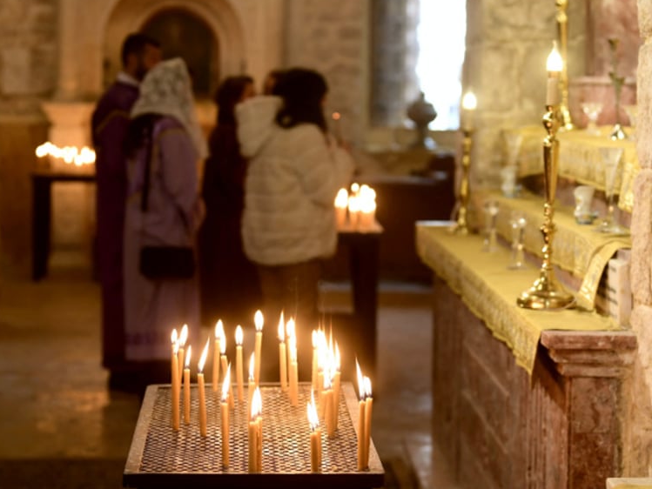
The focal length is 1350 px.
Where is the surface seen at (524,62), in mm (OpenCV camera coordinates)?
(892, -820, 6061)

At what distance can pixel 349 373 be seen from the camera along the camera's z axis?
23.0 ft

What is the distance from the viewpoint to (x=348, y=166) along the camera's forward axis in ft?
20.4

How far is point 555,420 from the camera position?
375 cm

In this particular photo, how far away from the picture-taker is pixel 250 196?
6232mm

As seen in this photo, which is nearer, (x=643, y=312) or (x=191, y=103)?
(x=643, y=312)

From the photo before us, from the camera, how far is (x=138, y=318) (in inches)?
258

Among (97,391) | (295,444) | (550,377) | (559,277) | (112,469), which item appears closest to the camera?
(295,444)

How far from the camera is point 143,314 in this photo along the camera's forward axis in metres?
6.54

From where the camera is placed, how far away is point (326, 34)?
12.8 metres

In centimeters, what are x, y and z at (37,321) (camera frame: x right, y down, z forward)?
(-198, 53, 923)

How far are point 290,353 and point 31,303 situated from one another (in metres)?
6.93

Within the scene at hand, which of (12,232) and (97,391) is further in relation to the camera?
(12,232)

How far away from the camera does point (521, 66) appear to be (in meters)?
6.06

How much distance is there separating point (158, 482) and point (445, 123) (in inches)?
428

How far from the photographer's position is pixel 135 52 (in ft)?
22.5

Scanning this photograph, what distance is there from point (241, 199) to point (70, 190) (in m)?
4.97

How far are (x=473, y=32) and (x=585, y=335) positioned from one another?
2.90m

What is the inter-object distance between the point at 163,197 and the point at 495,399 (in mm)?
2380

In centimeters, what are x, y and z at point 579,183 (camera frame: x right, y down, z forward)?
(102, -25, 542)

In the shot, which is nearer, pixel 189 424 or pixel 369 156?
pixel 189 424

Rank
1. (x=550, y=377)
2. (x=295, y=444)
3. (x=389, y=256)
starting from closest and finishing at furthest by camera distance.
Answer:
(x=295, y=444)
(x=550, y=377)
(x=389, y=256)

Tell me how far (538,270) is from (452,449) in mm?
1040
